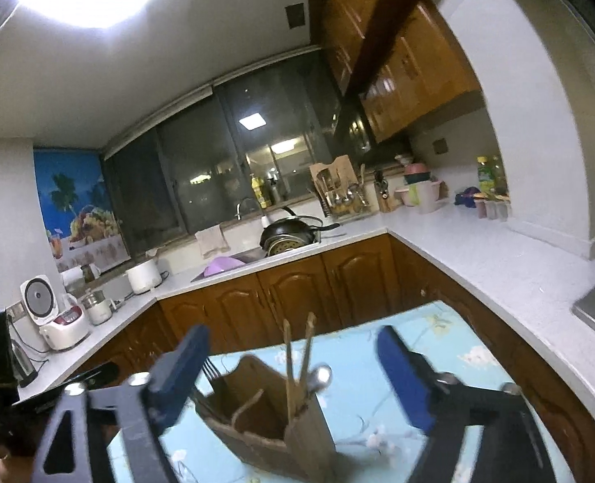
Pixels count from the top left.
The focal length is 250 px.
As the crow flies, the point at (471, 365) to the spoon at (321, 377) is 28 cm.
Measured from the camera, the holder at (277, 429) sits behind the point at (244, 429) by 4 cm.
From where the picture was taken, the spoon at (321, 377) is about 23 cm away.
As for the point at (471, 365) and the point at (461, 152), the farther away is the point at (461, 152).
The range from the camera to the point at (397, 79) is 96 cm.
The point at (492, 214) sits 75 cm from the camera.
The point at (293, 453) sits 19 cm from the camera.
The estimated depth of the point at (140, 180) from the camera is 198 cm.
